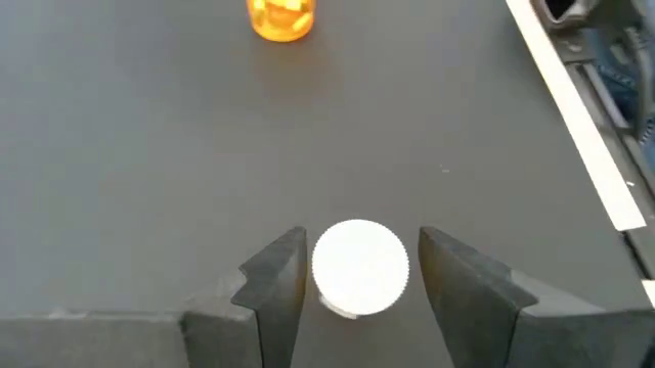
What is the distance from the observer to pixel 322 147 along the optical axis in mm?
177

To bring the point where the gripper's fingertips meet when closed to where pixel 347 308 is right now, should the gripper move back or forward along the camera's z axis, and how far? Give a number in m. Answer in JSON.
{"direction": "back", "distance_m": 0.022}

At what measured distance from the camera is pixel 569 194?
0.173 metres

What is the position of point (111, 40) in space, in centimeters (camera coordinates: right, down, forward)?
(-13.2, -8.8, 19.7)

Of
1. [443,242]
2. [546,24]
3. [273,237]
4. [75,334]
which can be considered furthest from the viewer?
[546,24]

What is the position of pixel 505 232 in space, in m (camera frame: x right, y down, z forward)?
(0.087, 0.023, 0.164)

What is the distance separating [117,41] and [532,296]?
240 millimetres

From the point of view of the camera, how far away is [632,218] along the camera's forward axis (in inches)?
6.67

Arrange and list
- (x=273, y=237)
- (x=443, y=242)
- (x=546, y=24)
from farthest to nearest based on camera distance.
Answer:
(x=546, y=24) > (x=273, y=237) > (x=443, y=242)

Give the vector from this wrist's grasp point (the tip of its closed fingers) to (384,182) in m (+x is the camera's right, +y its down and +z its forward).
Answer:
(0.018, -0.022, 0.062)

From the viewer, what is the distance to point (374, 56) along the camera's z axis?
0.658 feet

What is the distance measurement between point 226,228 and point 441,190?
109mm

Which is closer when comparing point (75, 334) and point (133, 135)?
point (75, 334)

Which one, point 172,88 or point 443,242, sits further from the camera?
point 172,88

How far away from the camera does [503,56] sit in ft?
0.672

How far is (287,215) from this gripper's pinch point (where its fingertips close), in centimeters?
6.2

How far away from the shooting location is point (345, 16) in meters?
0.211

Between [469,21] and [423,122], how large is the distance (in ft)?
0.283

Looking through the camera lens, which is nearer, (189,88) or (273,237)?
(273,237)

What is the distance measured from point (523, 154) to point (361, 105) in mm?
93

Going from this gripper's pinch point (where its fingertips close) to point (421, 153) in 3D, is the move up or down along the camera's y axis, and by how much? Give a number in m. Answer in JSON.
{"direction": "up", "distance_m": 0.037}

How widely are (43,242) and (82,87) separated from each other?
8.8 centimetres

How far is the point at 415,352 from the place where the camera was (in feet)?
0.470

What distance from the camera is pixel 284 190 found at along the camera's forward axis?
167mm

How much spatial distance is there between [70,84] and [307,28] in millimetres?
139

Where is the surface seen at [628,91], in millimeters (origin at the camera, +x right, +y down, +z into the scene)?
(169, -54, 185)

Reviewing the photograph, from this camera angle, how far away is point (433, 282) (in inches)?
3.63
